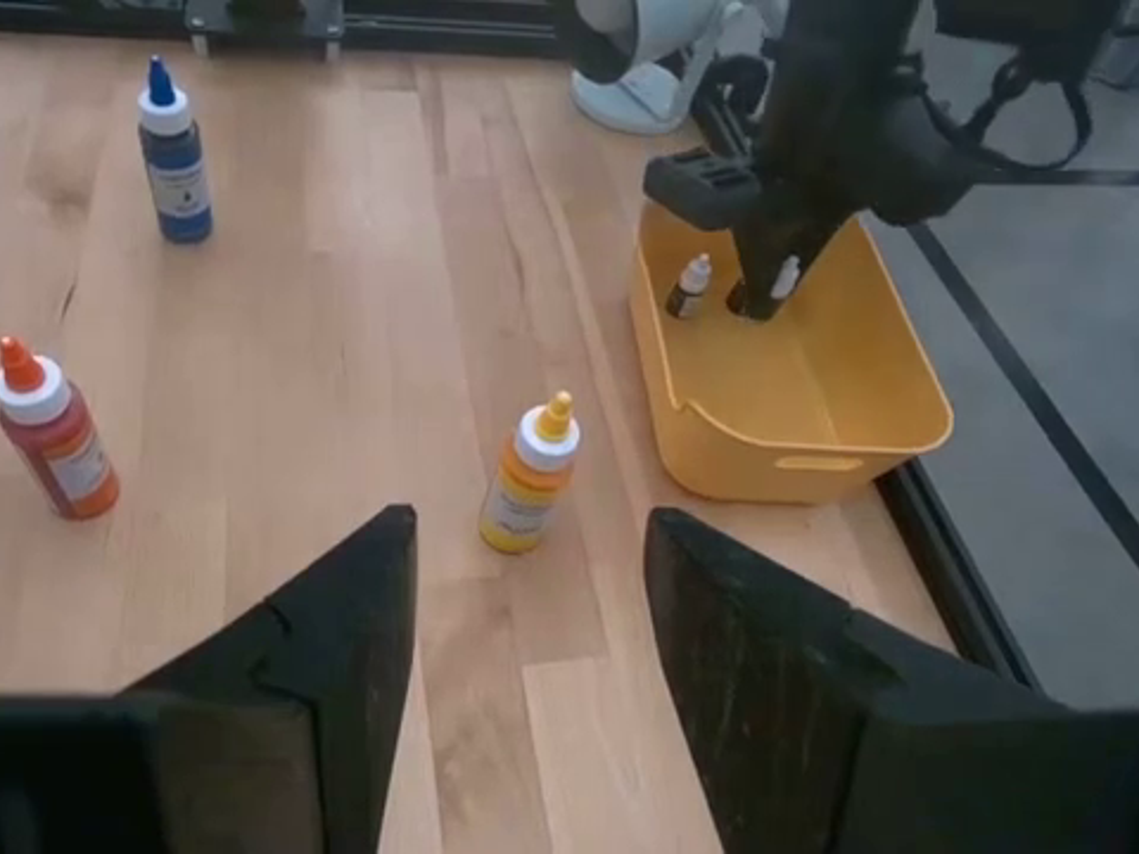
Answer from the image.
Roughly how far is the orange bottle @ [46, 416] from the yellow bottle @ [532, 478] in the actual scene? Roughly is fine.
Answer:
21 cm
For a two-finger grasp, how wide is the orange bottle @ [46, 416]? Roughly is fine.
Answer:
3 cm
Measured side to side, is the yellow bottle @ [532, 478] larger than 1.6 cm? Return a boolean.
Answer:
True
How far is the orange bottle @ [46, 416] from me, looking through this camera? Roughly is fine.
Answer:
32 cm
